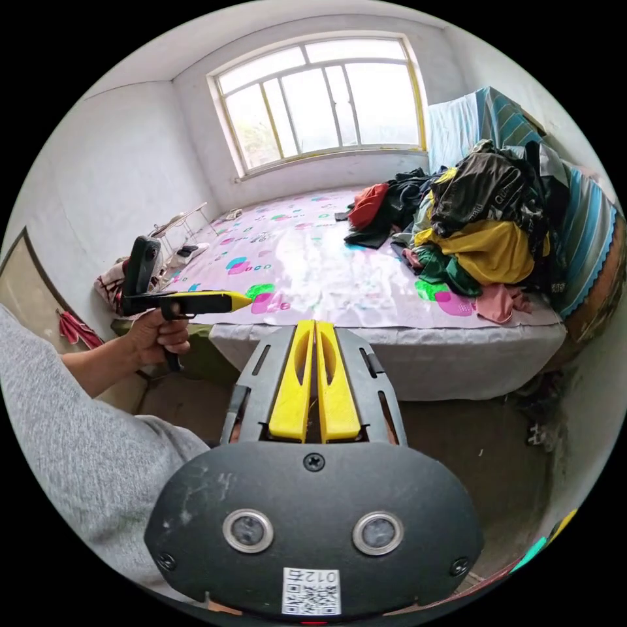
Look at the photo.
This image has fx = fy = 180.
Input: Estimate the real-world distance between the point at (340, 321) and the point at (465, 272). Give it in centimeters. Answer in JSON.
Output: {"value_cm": 72.1}
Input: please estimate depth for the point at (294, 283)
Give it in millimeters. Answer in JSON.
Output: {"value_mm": 1088}
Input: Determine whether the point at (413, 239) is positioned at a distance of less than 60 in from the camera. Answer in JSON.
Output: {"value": true}
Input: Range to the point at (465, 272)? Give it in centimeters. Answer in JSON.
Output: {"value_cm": 74.2}
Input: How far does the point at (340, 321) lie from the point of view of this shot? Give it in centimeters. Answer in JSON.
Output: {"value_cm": 83.8}
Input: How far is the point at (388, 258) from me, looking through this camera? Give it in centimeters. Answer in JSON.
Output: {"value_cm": 105.6}
